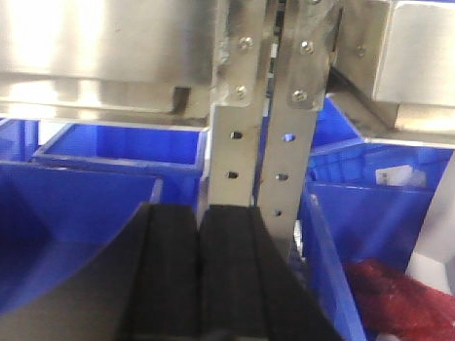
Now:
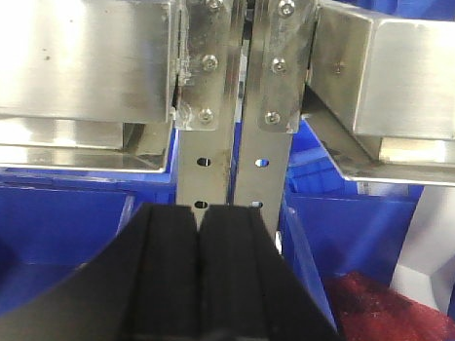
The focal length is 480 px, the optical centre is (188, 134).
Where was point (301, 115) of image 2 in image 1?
[326, 94]
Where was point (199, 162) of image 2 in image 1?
[232, 135]
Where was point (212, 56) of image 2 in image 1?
[248, 39]
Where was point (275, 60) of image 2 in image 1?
[303, 43]
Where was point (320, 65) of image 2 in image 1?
[344, 46]
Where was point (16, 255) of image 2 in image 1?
[50, 233]
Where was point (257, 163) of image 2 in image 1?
[284, 138]
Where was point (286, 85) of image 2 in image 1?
[313, 65]
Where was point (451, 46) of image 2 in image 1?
out of view
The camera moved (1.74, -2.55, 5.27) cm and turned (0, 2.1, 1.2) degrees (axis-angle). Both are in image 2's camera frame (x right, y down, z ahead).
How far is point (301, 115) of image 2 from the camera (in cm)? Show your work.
Match in image 1: (326, 94)
Lens distortion: small
Without the rotation = (326, 94) rotated by (0, -2.1, -1.2) degrees = (306, 92)
Disparity in y = 92 - 115 = -23 px
Pixels from centre = 92 - 134 = -42 px
Depth = (focal length * move down - pixels from centre * move ahead) / disparity = (480 * (-2.55) - (-42) * 5.27) / (-23) = (-1224 - (-221.34)) / (-23) = -1002.66 / (-23) = 43.6 cm
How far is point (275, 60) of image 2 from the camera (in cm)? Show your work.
Match in image 1: (303, 43)
Lens distortion: small
Without the rotation = (303, 43) rotated by (0, -2.1, -1.2) degrees = (283, 42)
Disparity in y = 42 - 60 = -18 px
Pixels from centre = 42 - 134 = -92 px
Depth = (focal length * move down - pixels from centre * move ahead) / disparity = (480 * (-2.55) - (-92) * 5.27) / (-18) = (-1224 - (-484.84)) / (-18) = -739.16 / (-18) = 41.1 cm
